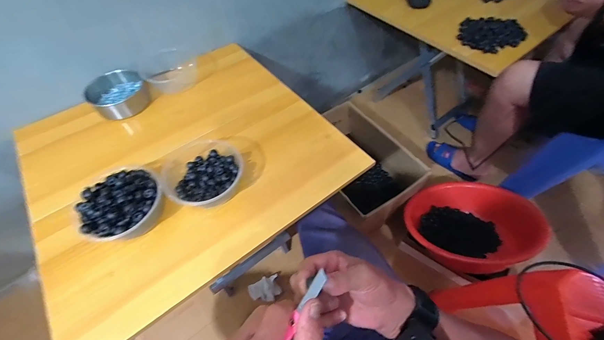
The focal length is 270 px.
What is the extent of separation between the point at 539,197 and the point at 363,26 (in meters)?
0.807

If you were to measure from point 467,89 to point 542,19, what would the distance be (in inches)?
13.91

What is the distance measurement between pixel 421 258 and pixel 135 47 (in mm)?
1079

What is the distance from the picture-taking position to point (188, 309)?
81.7cm

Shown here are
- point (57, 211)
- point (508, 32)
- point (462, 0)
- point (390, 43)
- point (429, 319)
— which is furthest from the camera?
point (390, 43)

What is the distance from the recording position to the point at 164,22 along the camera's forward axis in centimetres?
76.0

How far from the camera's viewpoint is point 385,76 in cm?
119.4

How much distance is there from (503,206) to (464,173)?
258mm

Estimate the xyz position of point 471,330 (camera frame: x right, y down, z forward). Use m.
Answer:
(0.207, 0.196, 0.334)

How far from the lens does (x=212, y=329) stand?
0.800 m

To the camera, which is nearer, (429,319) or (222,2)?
(429,319)

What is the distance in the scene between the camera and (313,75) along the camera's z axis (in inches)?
41.74

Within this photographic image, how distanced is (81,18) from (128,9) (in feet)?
0.370

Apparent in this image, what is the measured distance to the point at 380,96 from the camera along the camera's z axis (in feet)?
4.159

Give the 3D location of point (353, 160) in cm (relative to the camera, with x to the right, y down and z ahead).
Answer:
(10.6, -2.0, 56.0)

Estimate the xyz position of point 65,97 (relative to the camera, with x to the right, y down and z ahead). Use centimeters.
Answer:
(-62.5, -19.1, 71.8)

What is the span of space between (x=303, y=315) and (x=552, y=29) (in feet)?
3.124

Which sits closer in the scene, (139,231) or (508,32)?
(139,231)

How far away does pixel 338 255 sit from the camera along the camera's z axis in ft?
1.098

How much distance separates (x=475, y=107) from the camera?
1.098 metres

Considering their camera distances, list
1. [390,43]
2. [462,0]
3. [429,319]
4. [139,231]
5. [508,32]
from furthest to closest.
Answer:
[390,43], [462,0], [508,32], [139,231], [429,319]

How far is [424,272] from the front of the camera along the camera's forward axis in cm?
87.4

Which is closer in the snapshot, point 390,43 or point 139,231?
point 139,231
